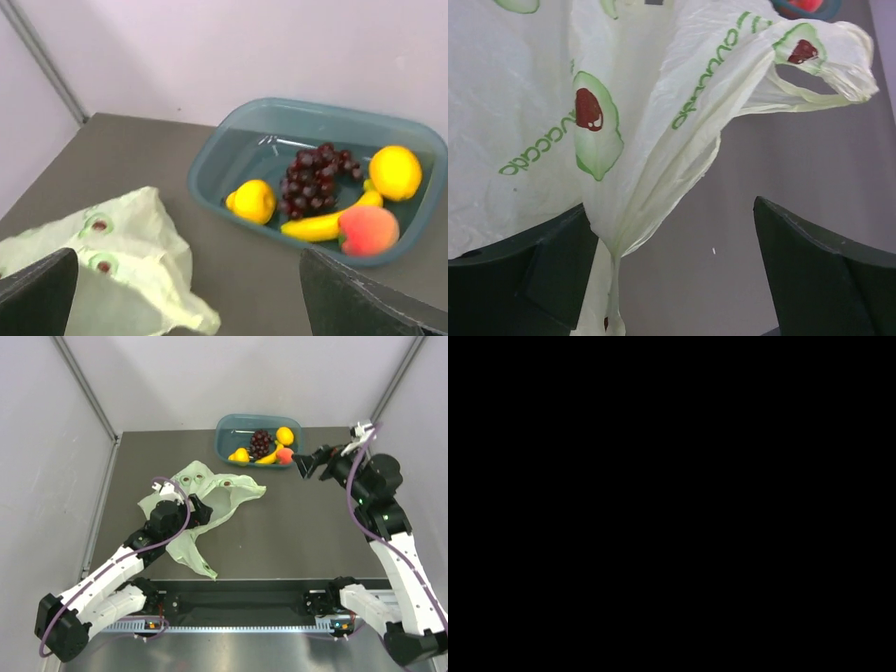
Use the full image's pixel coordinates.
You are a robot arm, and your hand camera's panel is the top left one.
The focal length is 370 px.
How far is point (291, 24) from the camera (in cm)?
54.7
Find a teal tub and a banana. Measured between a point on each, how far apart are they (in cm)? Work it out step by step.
Teal tub: at (322, 104), depth: about 62.4 cm
Banana: at (320, 225), depth: about 54.1 cm
Difference across the image: about 20.4 cm
Depth difference = 62.4 - 54.1 = 8.3 cm
Straight-line distance = sqrt(difference across the image^2 + depth difference^2) = sqrt(20.4^2 + 8.3^2) = 22.0 cm
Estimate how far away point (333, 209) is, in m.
0.572
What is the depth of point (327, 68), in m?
0.576
